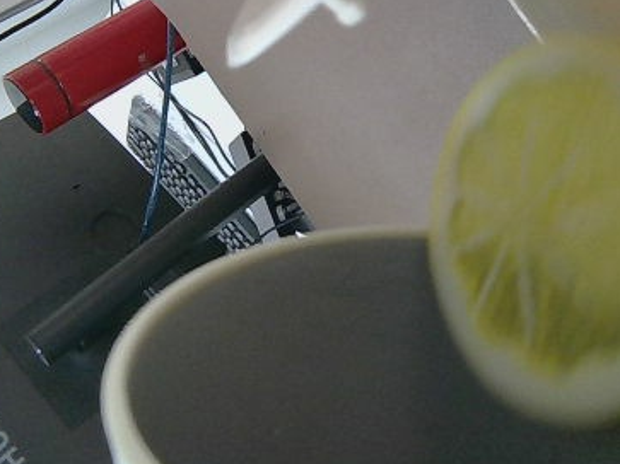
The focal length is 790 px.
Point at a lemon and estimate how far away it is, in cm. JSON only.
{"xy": [581, 227], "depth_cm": 13.4}
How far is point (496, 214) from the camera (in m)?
0.143
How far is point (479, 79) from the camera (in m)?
0.450
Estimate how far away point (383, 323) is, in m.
0.148
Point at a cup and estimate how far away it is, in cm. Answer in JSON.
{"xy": [289, 394], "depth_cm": 14.1}
